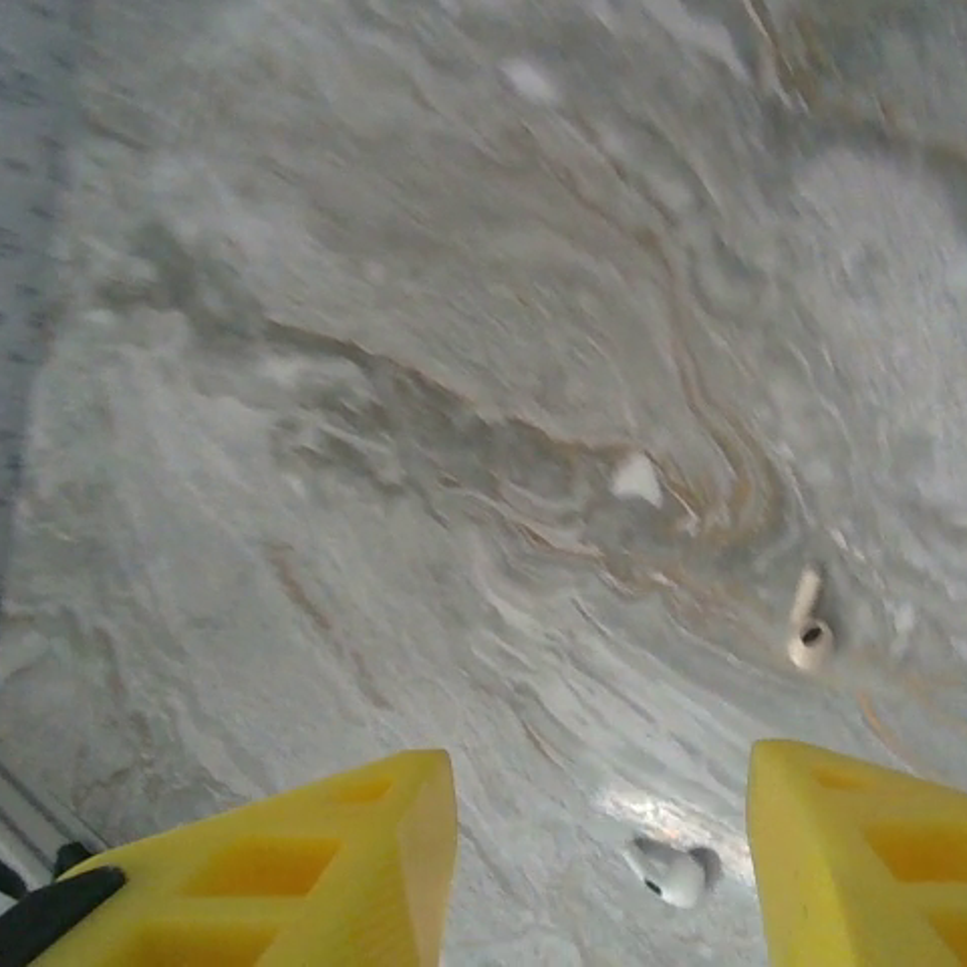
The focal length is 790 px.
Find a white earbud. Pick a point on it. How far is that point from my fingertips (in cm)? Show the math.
Where the fingertips would meet: at (602, 781), depth ≈ 9.4 cm
White earbud: at (673, 875), depth ≈ 26.6 cm
Forward = object depth - fingertip depth = 26.6 - 9.4 = 17.2 cm
Right of the fingertips ≈ 2.6 cm
Down from the fingertips ≈ 9.8 cm
Straight-line distance = sqrt(forward^2 + right^2 + down^2) = sqrt(17.2^2 + 2.6^2 + 9.8^2) = 20.0 cm
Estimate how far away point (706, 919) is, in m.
0.269
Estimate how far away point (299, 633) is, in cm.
39.5
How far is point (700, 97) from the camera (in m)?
0.287
